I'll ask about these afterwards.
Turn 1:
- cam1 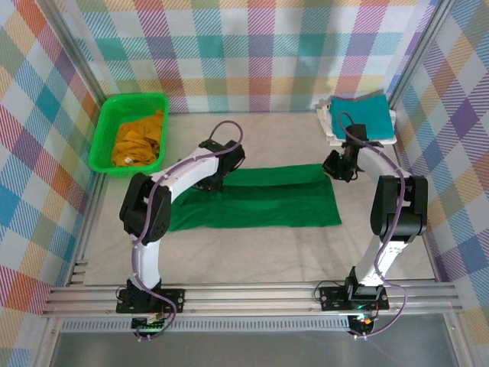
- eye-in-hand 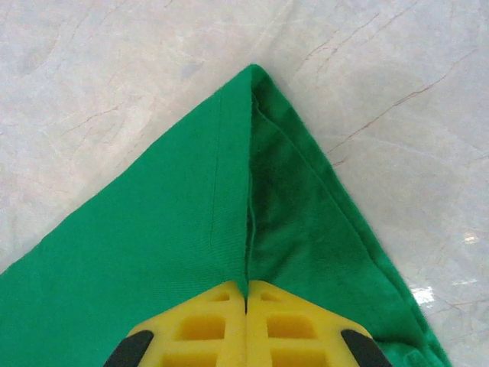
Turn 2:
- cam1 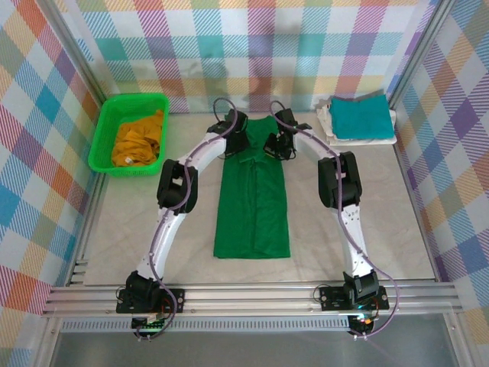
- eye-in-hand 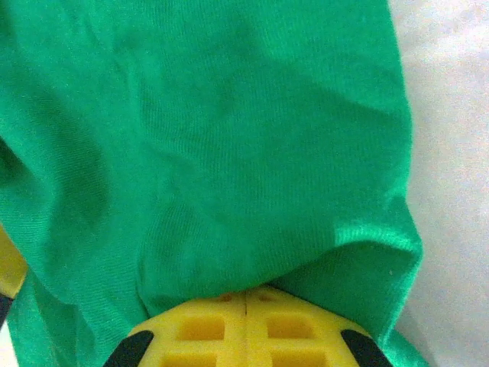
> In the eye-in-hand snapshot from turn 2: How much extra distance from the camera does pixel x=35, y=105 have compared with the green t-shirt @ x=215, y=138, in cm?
2.3 cm, approximately.
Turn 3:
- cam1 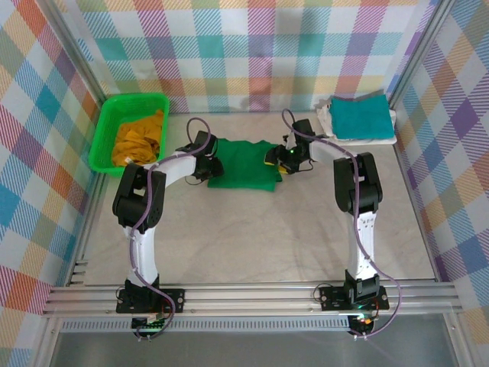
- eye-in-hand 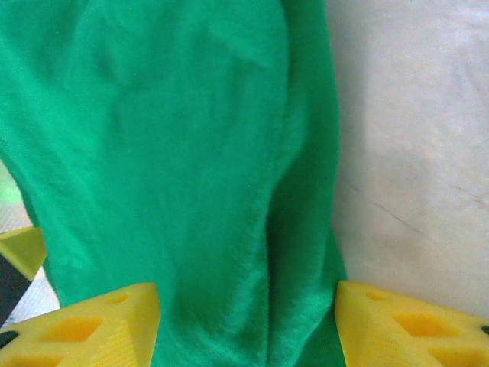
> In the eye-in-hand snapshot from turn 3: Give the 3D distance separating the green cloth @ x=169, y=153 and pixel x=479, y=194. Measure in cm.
My estimate is 10.1 cm.
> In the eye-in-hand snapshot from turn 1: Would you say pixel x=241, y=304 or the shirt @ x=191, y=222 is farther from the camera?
The shirt @ x=191, y=222 is farther.
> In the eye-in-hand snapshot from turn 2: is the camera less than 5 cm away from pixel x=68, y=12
no
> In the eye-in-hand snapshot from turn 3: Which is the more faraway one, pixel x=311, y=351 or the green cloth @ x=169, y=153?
The green cloth @ x=169, y=153 is deeper.
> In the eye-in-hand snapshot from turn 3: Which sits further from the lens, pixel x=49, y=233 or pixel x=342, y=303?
Pixel x=49, y=233, by depth.
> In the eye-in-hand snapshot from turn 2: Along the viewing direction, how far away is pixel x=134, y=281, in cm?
Depth: 8.7 cm.
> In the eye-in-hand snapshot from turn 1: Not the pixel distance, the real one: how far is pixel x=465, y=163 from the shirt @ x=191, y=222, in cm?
Best guess: 12.7 cm.
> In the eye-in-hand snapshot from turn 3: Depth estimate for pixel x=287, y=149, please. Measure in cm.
Roughly 8.8 cm from the viewpoint.
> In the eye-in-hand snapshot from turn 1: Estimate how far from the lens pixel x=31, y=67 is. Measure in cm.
Maybe 19.0 cm.
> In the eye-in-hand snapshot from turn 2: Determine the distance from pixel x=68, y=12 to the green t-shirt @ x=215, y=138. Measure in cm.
About 7.6 cm.
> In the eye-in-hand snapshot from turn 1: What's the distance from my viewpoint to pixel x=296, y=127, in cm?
Close to 12.9 cm.
